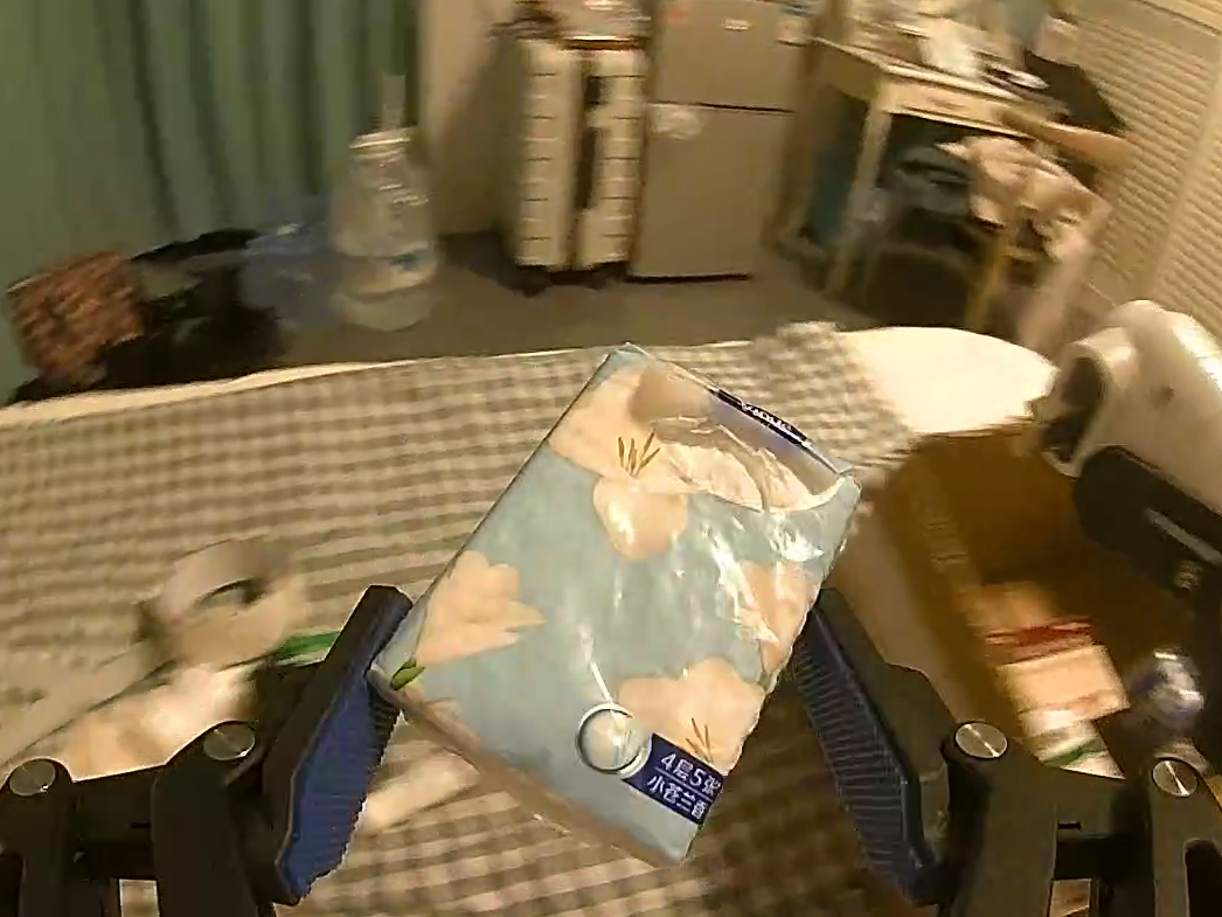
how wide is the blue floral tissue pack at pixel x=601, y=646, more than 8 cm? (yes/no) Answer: no
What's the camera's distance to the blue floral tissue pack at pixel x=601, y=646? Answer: 100 mm
